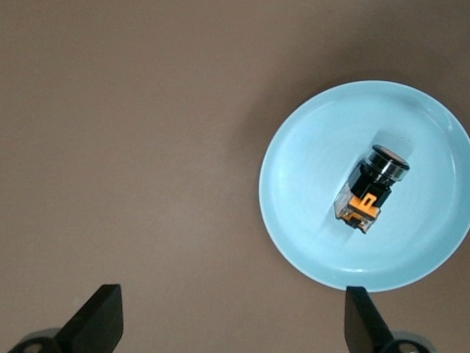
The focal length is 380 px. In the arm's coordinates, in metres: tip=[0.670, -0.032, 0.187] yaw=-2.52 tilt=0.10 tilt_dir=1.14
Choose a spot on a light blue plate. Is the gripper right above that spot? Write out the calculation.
Light blue plate: pixel (423, 223)
Going straight down, the gripper lands at: (263, 207)
Gap right in the picture: about 0.141 m
Gap up in the picture: about -0.018 m
Picture right, in the arm's axes = (cos(yaw), sin(yaw)) = (cos(-2.52), sin(-2.52)) = (-0.813, -0.582)
Picture up, in the arm's axes = (-sin(yaw), cos(yaw)) = (0.582, -0.813)
Move = gap right * picture right + gap up * picture up = 0.141 * (-0.813, -0.582) + (-0.018) * (0.582, -0.813) = (-0.125, -0.067) m
Goal = tip + move = (0.670, -0.032) + (-0.125, -0.067) = (0.545, -0.099) m
Distance to move = sqrt((-0.125)^2 + (-0.067)^2) = 0.142 m
Lined up (within 0.02 m)? 0.142 >= 0.02, so no
